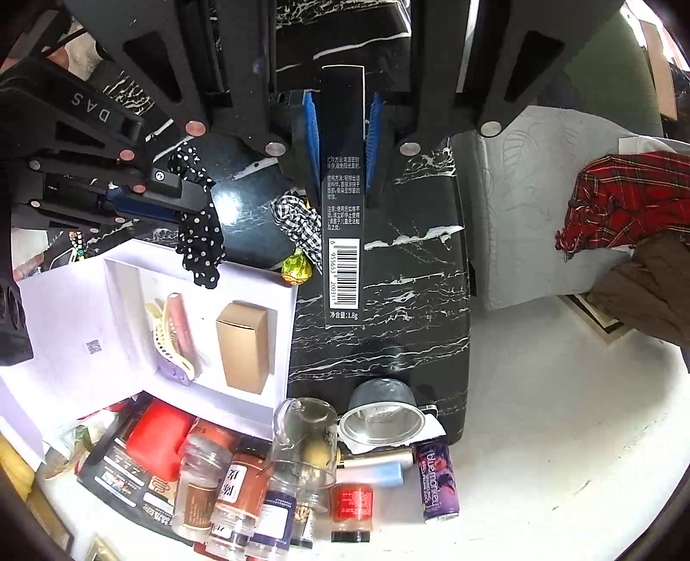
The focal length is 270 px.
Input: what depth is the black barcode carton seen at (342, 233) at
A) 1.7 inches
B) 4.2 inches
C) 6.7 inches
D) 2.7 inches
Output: B)
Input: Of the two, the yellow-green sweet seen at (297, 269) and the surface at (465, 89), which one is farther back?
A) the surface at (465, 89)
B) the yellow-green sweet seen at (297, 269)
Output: B)
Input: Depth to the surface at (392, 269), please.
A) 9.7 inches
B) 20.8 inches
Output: A)
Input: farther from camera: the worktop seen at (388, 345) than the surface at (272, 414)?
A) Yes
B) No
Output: B)
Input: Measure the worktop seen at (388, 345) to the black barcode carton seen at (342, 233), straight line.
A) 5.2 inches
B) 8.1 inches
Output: B)
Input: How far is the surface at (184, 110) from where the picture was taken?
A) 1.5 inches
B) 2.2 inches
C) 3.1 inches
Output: B)
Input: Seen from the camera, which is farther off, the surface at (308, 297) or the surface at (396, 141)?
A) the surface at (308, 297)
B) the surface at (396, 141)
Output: A)
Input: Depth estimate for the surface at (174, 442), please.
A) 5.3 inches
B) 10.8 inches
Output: B)
